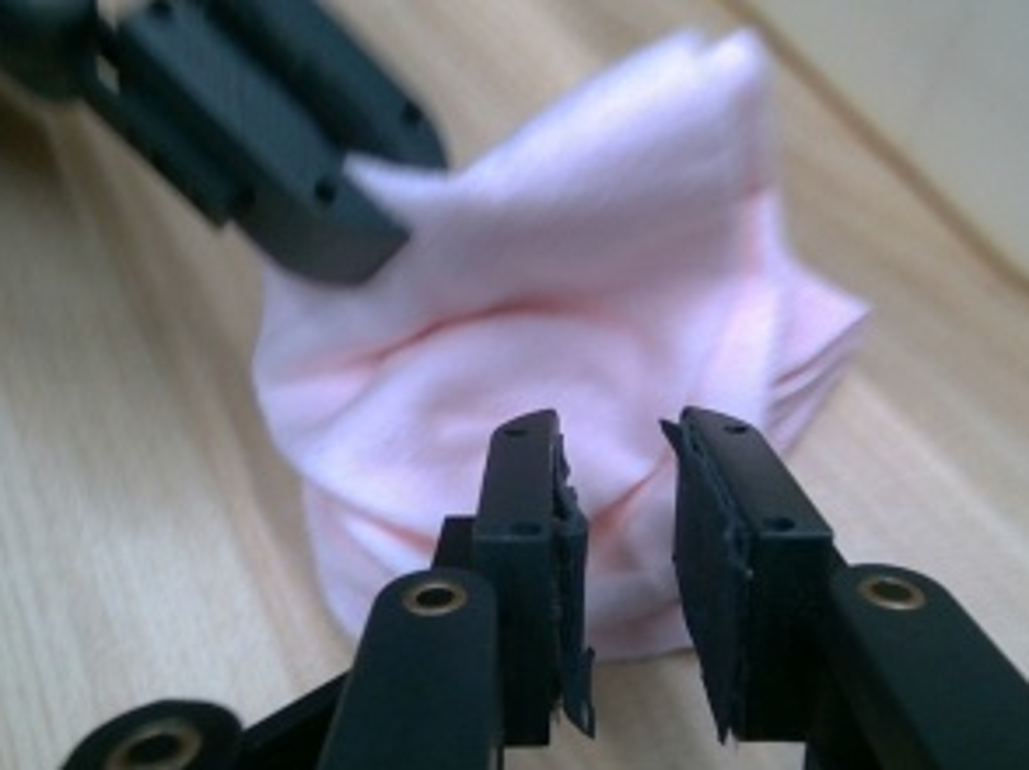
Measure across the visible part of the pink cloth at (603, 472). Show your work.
True span ≈ 7.0 cm
Edges: (480, 160), (673, 648)
Span in the image = √((673 − 480)² + (648 − 160)²) = 525 px
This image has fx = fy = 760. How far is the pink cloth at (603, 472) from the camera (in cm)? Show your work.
Distance from the camera = focal length × true span ÷ span in the image = 760 × 7.0 ÷ 525 = 10.1 cm
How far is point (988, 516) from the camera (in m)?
0.13
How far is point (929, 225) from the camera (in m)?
0.16
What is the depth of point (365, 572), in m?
0.10
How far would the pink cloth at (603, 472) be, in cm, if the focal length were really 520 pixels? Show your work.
Distance from the camera = focal length × true span ÷ span in the image = 520 × 7.0 ÷ 525 = 6.9 cm
